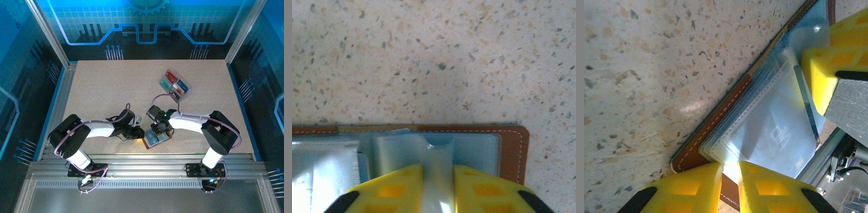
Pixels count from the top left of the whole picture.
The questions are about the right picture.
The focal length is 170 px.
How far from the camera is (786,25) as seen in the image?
0.104 meters

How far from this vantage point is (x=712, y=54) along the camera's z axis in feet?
0.246

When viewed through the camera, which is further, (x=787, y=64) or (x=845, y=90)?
(x=787, y=64)

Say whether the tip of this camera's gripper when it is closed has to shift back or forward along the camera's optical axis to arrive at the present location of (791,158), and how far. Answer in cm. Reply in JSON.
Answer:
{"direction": "forward", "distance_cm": 4.2}

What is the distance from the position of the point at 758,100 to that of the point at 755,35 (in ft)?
0.112

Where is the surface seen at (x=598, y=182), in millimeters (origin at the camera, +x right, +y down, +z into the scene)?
(-43, 26, 58)

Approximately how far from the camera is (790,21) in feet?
0.346

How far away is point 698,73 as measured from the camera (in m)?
0.072

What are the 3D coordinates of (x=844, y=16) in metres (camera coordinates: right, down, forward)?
(0.114, -0.087, 0.164)

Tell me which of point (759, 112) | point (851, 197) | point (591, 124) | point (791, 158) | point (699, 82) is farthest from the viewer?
point (851, 197)

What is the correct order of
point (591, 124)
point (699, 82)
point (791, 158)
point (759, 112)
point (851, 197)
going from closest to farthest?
point (591, 124)
point (699, 82)
point (759, 112)
point (791, 158)
point (851, 197)

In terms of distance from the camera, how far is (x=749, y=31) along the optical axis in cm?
8.6

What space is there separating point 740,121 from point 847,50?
2.73 inches

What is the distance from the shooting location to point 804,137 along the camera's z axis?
0.139 m

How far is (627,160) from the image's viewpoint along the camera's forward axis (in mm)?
62

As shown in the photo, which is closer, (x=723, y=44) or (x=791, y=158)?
(x=723, y=44)

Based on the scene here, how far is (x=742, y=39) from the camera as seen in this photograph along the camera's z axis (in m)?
0.084

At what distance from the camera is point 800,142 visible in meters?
0.138

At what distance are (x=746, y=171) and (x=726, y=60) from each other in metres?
0.051

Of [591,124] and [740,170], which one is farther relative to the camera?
[740,170]

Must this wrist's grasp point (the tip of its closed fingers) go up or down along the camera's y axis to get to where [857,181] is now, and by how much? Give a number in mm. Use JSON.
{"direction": "down", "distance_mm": 236}

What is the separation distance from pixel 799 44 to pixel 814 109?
5.5cm

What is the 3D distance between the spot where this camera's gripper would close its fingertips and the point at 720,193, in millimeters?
15

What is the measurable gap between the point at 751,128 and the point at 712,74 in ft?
0.123

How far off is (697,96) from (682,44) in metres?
0.022

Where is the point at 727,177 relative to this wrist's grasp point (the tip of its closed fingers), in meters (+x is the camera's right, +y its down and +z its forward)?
(-0.001, 0.005, 0.002)

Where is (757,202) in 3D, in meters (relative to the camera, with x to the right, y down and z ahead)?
(0.010, 0.031, 0.055)
